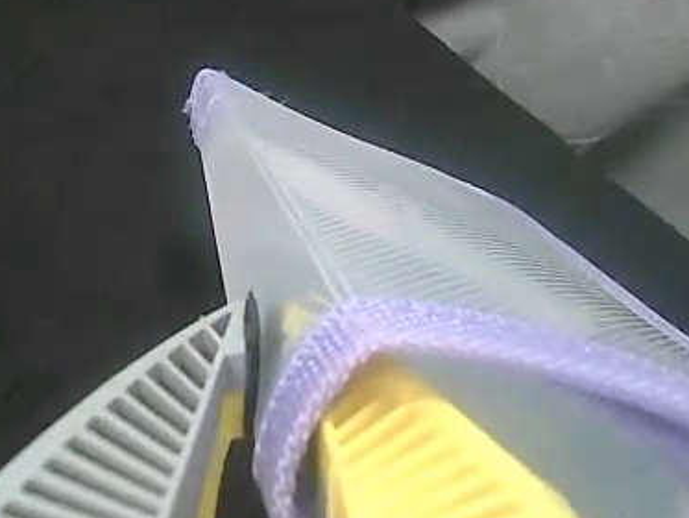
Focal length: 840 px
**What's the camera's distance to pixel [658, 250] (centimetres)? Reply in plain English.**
Seen from the camera, pixel [658, 250] lies at a depth of 40.0 centimetres.

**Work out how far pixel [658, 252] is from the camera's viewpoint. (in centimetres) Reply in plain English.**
The camera sees pixel [658, 252] at a depth of 40.0 centimetres.

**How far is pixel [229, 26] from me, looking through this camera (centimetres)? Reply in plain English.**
The distance from the camera to pixel [229, 26] is 38.0 centimetres.

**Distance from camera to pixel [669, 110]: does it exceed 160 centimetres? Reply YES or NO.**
NO.

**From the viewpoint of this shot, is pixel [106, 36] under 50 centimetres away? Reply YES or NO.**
YES.

